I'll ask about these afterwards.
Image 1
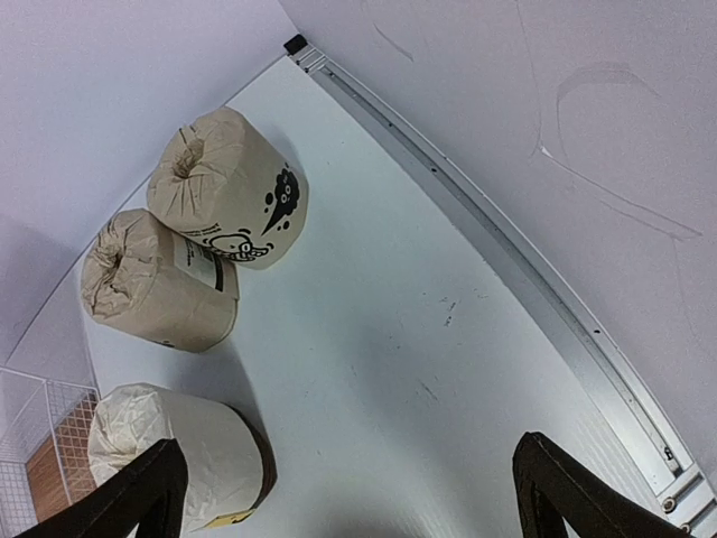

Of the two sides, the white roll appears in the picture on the left.
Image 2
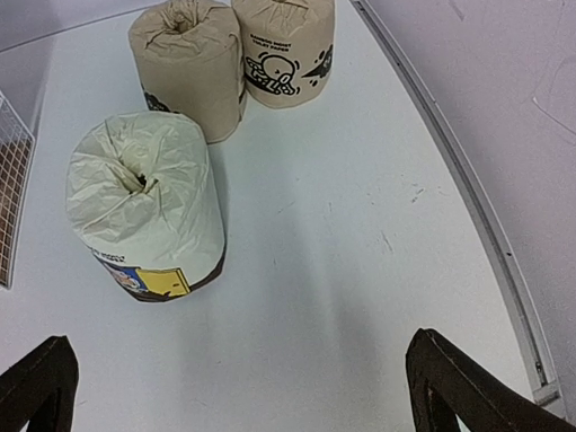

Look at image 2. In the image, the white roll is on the left.
